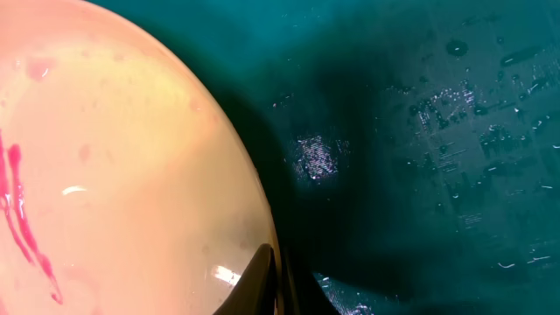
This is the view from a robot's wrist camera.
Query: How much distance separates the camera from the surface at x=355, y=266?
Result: Maybe 3.8in.
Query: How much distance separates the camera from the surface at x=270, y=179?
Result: Maybe 4.0in.
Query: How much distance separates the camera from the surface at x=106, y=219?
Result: Maybe 4.6in.
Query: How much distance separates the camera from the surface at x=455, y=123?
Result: Maybe 3.3in.
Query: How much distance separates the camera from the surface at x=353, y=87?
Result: Maybe 3.5in.
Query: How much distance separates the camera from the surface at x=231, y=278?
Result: Maybe 4.1in.
